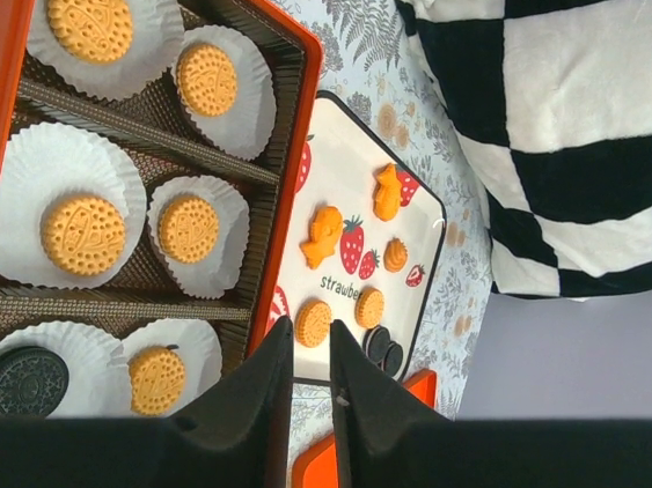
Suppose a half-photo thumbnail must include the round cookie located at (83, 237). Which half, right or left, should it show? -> left
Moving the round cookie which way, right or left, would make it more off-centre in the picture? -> left
